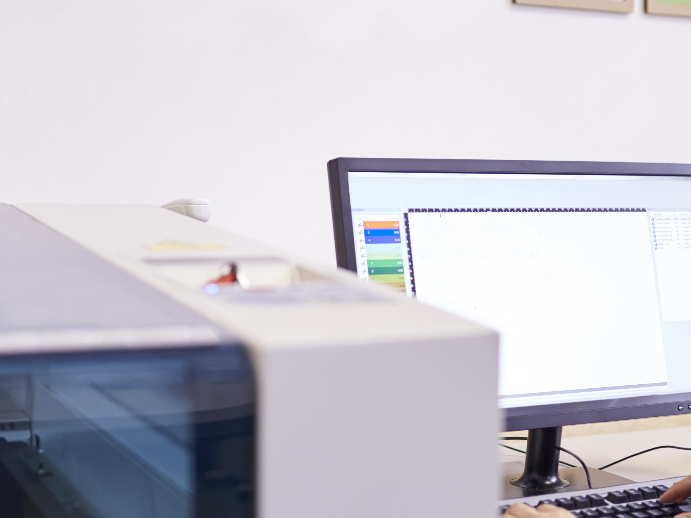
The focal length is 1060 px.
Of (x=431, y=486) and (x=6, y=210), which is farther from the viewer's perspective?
(x=6, y=210)

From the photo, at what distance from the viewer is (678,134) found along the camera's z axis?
91.8 inches

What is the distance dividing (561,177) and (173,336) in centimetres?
76

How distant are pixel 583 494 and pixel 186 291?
1.85ft

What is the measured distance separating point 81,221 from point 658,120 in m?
1.65

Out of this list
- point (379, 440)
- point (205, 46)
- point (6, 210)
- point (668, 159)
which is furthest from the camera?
point (668, 159)

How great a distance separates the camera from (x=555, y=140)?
2.23m

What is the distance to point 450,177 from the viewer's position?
3.77 feet

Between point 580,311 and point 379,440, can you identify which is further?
point 580,311

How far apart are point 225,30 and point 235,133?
184mm

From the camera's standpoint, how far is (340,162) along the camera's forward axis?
1.10m

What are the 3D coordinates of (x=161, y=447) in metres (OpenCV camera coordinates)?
(-0.10, 0.10, 0.58)

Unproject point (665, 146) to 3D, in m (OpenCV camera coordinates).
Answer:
(0.71, -0.25, 2.32)

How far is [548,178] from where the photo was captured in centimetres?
118

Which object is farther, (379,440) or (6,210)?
(6,210)

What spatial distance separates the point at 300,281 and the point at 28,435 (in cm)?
20

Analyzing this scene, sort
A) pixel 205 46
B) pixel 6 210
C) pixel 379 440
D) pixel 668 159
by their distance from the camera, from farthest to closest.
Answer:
pixel 668 159 > pixel 205 46 > pixel 6 210 > pixel 379 440

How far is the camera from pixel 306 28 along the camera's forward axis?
2015 mm

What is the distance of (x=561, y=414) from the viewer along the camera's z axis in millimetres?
1136

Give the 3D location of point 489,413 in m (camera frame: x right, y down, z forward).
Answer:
(0.08, 0.08, 0.56)

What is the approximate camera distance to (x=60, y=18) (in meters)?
1.88

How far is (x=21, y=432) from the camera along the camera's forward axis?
70 cm

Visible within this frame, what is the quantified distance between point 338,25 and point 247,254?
1347mm
